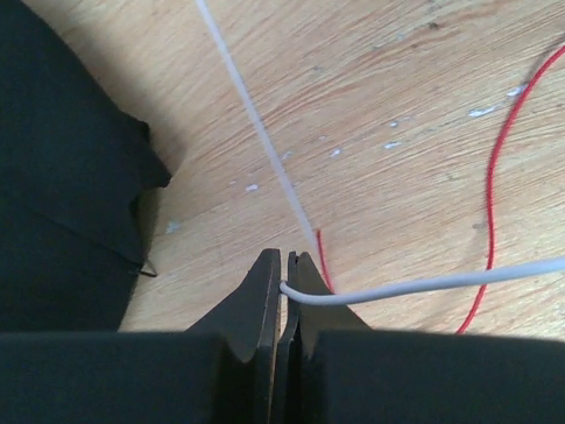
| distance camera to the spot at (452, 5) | 17.6 centimeters |
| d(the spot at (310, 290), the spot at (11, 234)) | 25.5 centimeters |
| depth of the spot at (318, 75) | 21.1 centimeters |
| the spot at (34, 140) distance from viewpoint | 26.5 centimeters |
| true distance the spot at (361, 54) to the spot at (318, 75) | 2.2 centimeters |
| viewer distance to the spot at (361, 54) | 19.8 centimeters |
